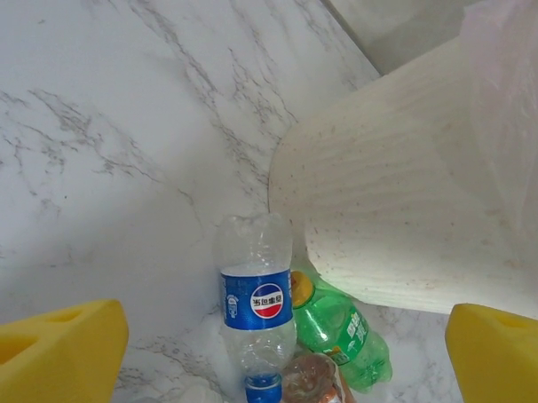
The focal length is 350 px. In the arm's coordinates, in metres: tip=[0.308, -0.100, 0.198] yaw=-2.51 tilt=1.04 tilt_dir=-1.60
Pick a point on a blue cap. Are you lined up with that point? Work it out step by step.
Blue cap: pixel (263, 390)
Going straight down, the gripper lands at: (79, 301)
Offset right in the picture ≈ 0.134 m
Offset up in the picture ≈ -0.069 m
Picture right, in the arm's axes = (cos(yaw), sin(yaw)) = (cos(-2.51), sin(-2.51)) = (-0.807, -0.590)
Picture up, in the arm's axes = (-sin(yaw), cos(yaw)) = (0.590, -0.807)
Move = offset right * picture right + offset up * picture up = 0.134 * (-0.807, -0.590) + (-0.069) * (0.590, -0.807) = (-0.149, -0.023) m
Target = tip + move = (0.308, -0.100) + (-0.149, -0.023) = (0.159, -0.123) m
Distance to move = sqrt((-0.149)^2 + (-0.023)^2) = 0.151 m
Lined up (within 0.02 m)? 0.151 >= 0.02, so no
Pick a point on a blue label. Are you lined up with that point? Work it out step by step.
Blue label: pixel (257, 304)
Going straight down, the gripper lands at: (79, 301)
Offset right in the picture ≈ 0.107 m
Offset up in the picture ≈ -0.001 m
Picture right, in the arm's axes = (cos(yaw), sin(yaw)) = (cos(-2.51), sin(-2.51)) = (-0.807, -0.590)
Picture up, in the arm's axes = (-sin(yaw), cos(yaw)) = (0.590, -0.807)
Move = offset right * picture right + offset up * picture up = 0.107 * (-0.807, -0.590) + (-0.001) * (0.590, -0.807) = (-0.087, -0.062) m
Target = tip + move = (0.308, -0.100) + (-0.087, -0.062) = (0.221, -0.162) m
Distance to move = sqrt((-0.087)^2 + (-0.062)^2) = 0.107 m
Lined up (within 0.02 m)? 0.107 >= 0.02, so no
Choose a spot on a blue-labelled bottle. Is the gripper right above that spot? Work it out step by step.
Blue-labelled bottle: pixel (251, 246)
Going straight down, the gripper lands at: (79, 301)
Offset right in the picture ≈ 0.097 m
Offset up in the picture ≈ 0.042 m
Picture right, in the arm's axes = (cos(yaw), sin(yaw)) = (cos(-2.51), sin(-2.51)) = (-0.807, -0.590)
Picture up, in the arm's axes = (-sin(yaw), cos(yaw)) = (0.590, -0.807)
Move = offset right * picture right + offset up * picture up = 0.097 * (-0.807, -0.590) + 0.042 * (0.590, -0.807) = (-0.053, -0.091) m
Target = tip + move = (0.308, -0.100) + (-0.053, -0.091) = (0.255, -0.191) m
Distance to move = sqrt((-0.053)^2 + (-0.091)^2) = 0.105 m
Lined up (within 0.02 m)? 0.105 >= 0.02, so no
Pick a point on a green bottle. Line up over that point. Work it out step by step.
Green bottle: pixel (332, 328)
Going straight down, the gripper lands at: (79, 301)
Offset right in the picture ≈ 0.199 m
Offset up in the picture ≈ -0.024 m
Picture right, in the arm's axes = (cos(yaw), sin(yaw)) = (cos(-2.51), sin(-2.51)) = (-0.807, -0.590)
Picture up, in the arm's axes = (-sin(yaw), cos(yaw)) = (0.590, -0.807)
Move = offset right * picture right + offset up * picture up = 0.199 * (-0.807, -0.590) + (-0.024) * (0.590, -0.807) = (-0.175, -0.098) m
Target = tip + move = (0.308, -0.100) + (-0.175, -0.098) = (0.133, -0.198) m
Distance to move = sqrt((-0.175)^2 + (-0.098)^2) = 0.201 m
Lined up already (within 0.02 m)? 0.201 >= 0.02, so no
